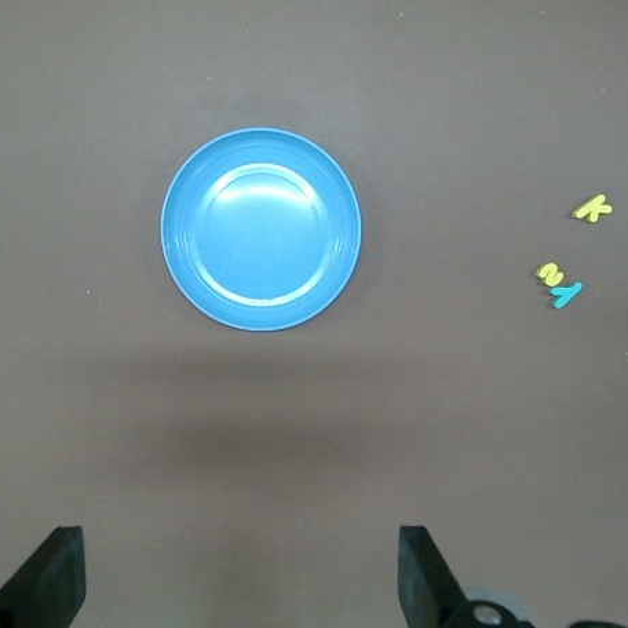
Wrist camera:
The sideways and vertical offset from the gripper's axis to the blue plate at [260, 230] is 7 mm left and 136 mm up.
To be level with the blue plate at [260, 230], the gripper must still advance 393 mm.
